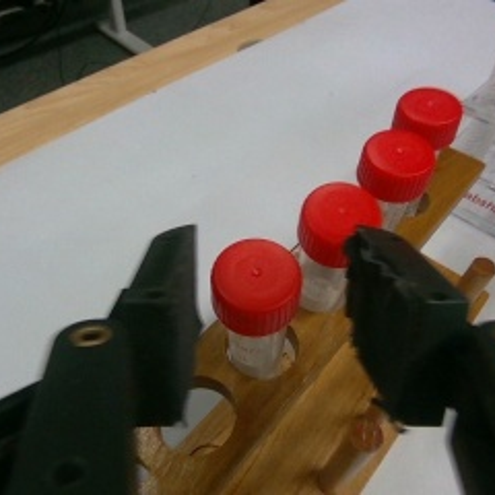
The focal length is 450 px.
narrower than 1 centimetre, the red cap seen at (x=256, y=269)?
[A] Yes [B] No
B
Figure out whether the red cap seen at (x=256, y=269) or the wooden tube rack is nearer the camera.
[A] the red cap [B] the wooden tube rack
A
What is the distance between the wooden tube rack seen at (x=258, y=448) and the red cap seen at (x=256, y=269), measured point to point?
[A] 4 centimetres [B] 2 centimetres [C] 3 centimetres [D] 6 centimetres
D
